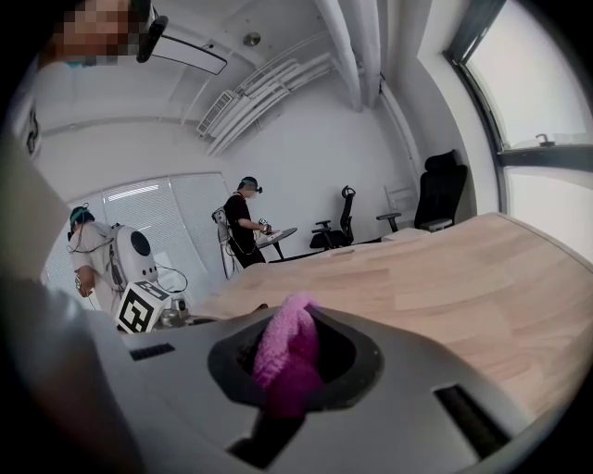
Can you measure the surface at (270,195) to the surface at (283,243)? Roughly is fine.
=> 0.9 metres.
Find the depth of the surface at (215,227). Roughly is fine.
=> 2.2 metres.
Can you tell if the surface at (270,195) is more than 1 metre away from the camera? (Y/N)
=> Y.
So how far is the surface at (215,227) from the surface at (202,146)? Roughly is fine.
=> 1.6 metres.
